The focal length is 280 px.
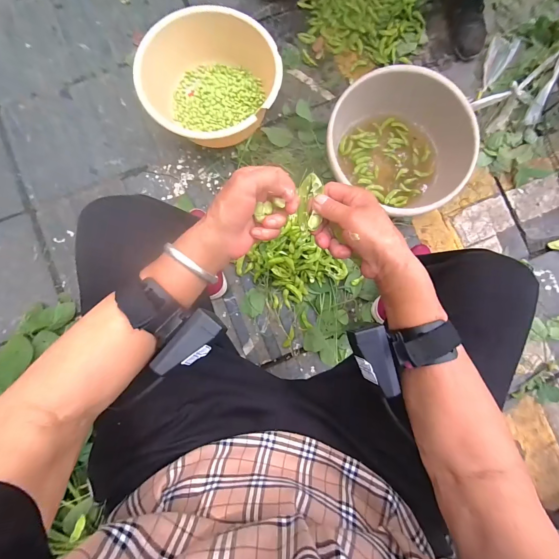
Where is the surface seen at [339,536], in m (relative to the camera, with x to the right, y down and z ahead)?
(0.046, 0.197, 0.218)

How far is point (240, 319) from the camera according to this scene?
747mm

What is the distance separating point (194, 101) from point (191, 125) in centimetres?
6.4

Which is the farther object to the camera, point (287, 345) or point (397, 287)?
point (287, 345)

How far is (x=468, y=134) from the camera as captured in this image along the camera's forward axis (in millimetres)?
634

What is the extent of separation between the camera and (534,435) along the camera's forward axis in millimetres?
713

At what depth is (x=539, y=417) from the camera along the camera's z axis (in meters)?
0.716

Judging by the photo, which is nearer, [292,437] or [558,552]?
[558,552]

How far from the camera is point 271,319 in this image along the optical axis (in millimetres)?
742

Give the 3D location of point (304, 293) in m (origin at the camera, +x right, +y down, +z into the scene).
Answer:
(0.068, 0.036, 0.738)

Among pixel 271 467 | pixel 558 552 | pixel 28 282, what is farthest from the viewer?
pixel 28 282

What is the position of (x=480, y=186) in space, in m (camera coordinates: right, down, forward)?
(0.564, -0.260, 0.769)

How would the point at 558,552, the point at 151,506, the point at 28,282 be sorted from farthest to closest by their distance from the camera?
1. the point at 28,282
2. the point at 151,506
3. the point at 558,552

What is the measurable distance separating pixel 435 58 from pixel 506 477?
101.7 centimetres

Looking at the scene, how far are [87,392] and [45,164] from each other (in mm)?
813

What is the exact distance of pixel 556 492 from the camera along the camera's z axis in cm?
70.2

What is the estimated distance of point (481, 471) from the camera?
22.3 cm

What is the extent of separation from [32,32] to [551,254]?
1.578 m

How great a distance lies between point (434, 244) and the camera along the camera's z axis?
760mm

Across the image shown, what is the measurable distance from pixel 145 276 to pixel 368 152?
679 millimetres

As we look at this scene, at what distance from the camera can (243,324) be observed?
29.37 inches

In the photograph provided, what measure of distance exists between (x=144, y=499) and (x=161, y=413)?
0.069 metres

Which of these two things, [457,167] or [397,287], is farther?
[457,167]
